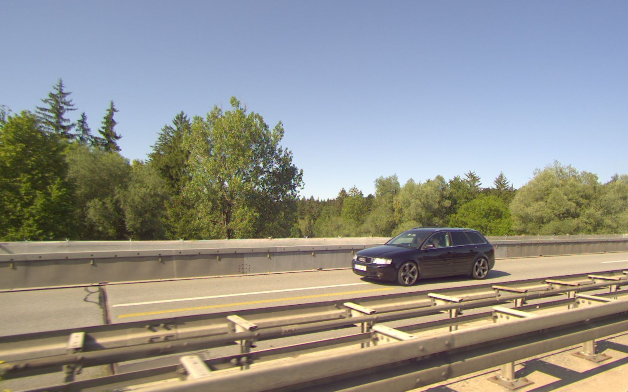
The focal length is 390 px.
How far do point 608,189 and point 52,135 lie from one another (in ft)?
210

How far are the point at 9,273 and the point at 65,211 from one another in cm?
893

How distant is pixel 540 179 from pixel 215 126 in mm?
48607

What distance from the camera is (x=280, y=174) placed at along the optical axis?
46971 millimetres

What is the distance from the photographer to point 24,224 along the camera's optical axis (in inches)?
595

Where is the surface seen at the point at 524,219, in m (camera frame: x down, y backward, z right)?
(3.98, -67.47, 36.70)

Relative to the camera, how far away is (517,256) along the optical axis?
1176 cm

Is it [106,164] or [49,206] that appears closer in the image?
[49,206]

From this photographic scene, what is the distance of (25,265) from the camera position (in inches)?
344

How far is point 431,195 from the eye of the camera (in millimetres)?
75304

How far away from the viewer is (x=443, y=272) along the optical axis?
11.3 metres

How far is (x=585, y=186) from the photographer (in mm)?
57466

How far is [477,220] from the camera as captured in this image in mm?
69929

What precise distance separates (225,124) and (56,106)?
1129 inches

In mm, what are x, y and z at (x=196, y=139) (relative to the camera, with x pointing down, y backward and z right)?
(-5769, -42484, -12476)

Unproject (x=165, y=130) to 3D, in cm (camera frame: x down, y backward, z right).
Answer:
(-1025, -6491, -2406)

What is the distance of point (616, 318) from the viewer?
359 centimetres

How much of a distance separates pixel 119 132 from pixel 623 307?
60.7 meters

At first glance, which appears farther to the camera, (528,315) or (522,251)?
(522,251)

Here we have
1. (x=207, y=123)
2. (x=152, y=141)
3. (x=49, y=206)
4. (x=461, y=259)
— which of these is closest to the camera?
(x=461, y=259)

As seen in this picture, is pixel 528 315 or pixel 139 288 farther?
pixel 139 288

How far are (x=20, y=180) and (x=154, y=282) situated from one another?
1030 cm

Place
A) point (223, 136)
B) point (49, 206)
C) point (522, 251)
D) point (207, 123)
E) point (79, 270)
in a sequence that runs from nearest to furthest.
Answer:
point (79, 270) → point (522, 251) → point (49, 206) → point (223, 136) → point (207, 123)
